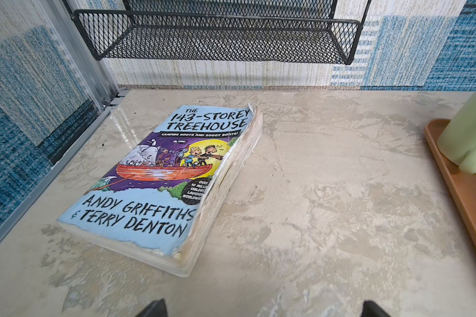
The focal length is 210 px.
If I draw an arrow from the book to the gripper, does it point left or right?
a: left
b: right
=> b
After a top-bottom mirror of this image, would the green mug sit in the right or left half?
a: left
b: right
=> b
Which is horizontally closer to the right edge of the image, the green mug or the book?
a: the book
b: the green mug
=> b
If a scanner read this picture from top to bottom, which of the green mug or the book would get scanned first?
a: the green mug
b: the book
=> a
